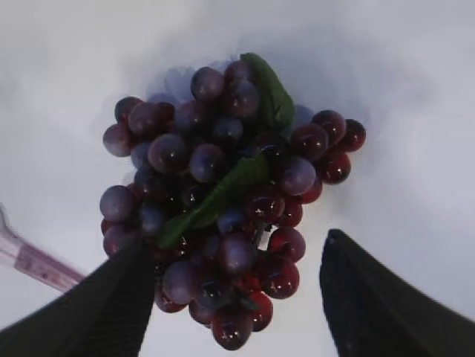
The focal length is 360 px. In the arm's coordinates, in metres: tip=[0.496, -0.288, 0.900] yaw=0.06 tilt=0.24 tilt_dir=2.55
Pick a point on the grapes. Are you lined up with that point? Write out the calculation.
Grapes: pixel (223, 193)
Spot straight below the gripper: (251, 197)
Offset right in the picture ≈ -0.012 m
Offset up in the picture ≈ 0.002 m
Picture right, in the arm's axes = (cos(yaw), sin(yaw)) = (cos(0.06), sin(0.06)) = (0.998, 0.060)
Picture up, in the arm's axes = (-sin(yaw), cos(yaw)) = (-0.060, 0.998)
Move = offset right · picture right + offset up · picture up = -0.012 · (0.998, 0.060) + 0.002 · (-0.060, 0.998) = (-0.012, 0.001) m
New position = tip + move = (0.496, -0.288) + (-0.012, 0.001) = (0.484, -0.287) m
Length of the move = √((-0.012)² + 0.001²) = 0.012 m
Lined up (within 0.02 m)? 0.012 < 0.02, so yes
